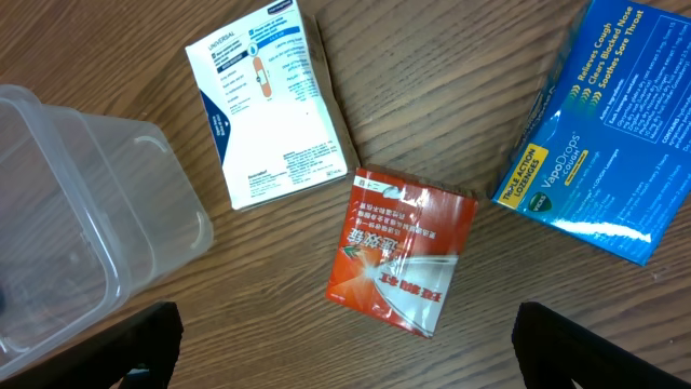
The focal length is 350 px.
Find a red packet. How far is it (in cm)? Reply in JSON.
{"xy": [408, 219], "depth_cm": 20.1}
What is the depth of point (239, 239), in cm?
27.0
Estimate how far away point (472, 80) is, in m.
0.21
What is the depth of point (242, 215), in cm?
26.7
